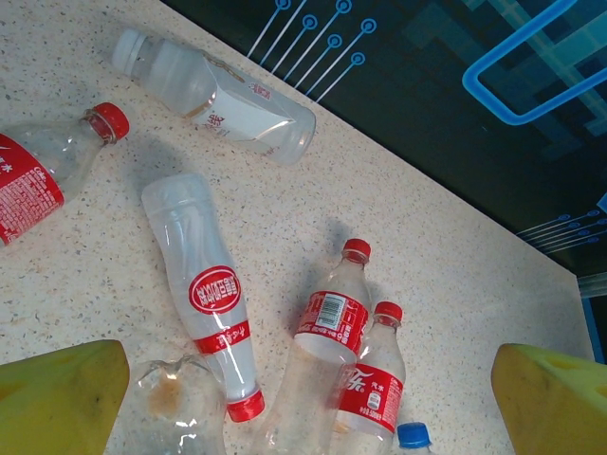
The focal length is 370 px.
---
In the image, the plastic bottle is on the left.
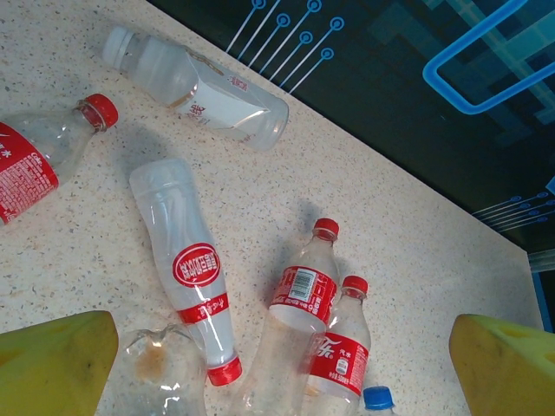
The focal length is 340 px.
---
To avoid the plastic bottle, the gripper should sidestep right.
